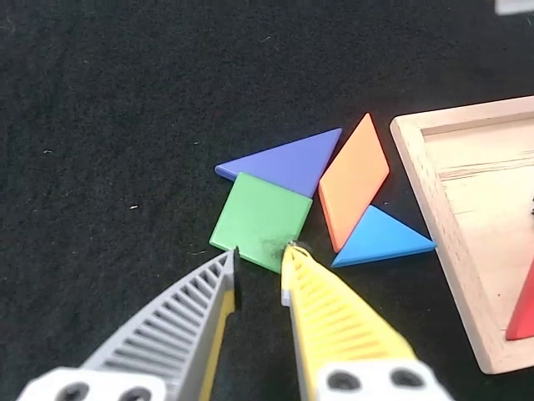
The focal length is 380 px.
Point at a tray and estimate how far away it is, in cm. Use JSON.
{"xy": [468, 156], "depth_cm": 18.6}
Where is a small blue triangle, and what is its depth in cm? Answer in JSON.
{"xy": [379, 238], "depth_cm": 16.3}
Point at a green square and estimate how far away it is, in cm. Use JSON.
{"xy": [262, 217], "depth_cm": 16.0}
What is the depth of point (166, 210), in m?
0.174
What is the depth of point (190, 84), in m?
0.203
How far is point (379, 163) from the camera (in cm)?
17.8
